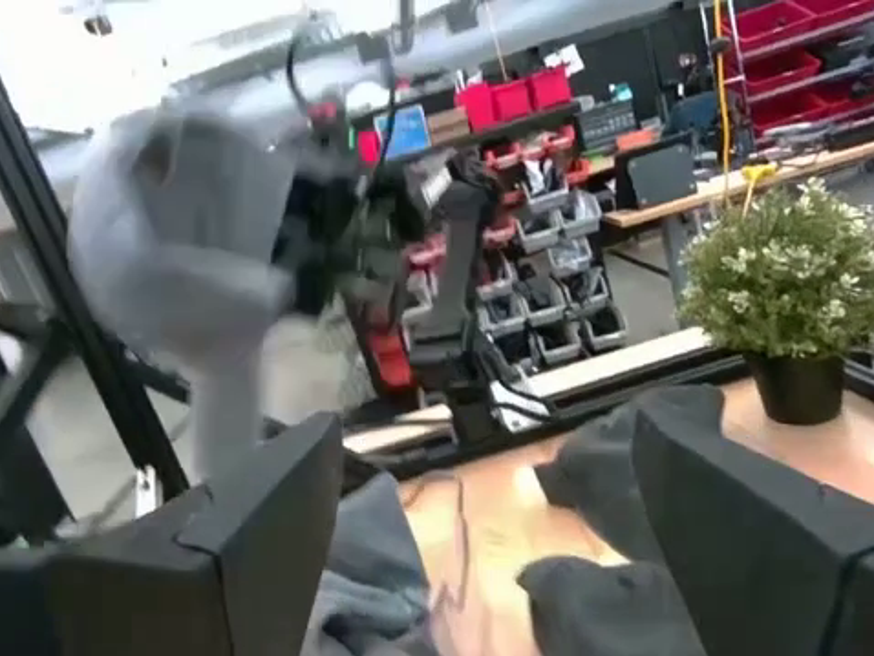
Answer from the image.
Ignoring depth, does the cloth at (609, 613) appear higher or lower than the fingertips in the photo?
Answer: lower
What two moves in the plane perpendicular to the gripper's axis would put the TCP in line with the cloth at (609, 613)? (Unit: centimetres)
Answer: 9.8 centimetres right, 22.3 centimetres down
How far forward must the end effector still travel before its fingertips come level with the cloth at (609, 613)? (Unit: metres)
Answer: ~0.172 metres
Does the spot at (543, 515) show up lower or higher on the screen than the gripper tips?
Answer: lower
